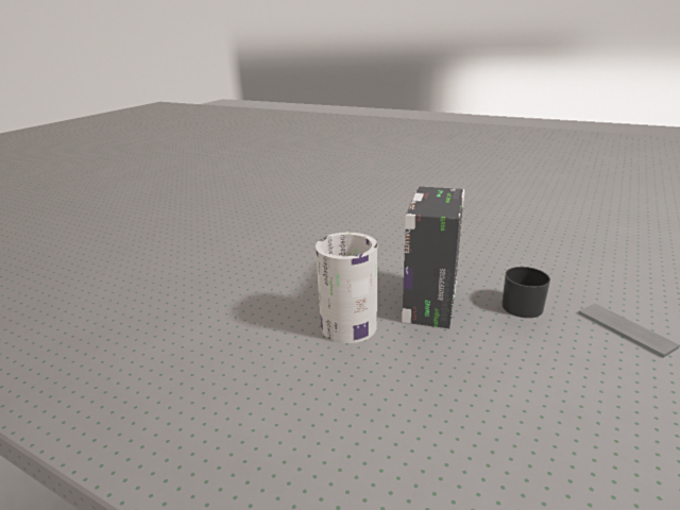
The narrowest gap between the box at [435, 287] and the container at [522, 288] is 0.043 metres.
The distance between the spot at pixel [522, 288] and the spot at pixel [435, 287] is 0.081 metres.
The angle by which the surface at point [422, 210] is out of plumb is 88°.
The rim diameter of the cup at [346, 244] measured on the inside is 0.042 metres.
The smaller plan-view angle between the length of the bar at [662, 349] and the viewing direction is 29°.
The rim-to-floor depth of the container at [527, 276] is 0.029 metres.
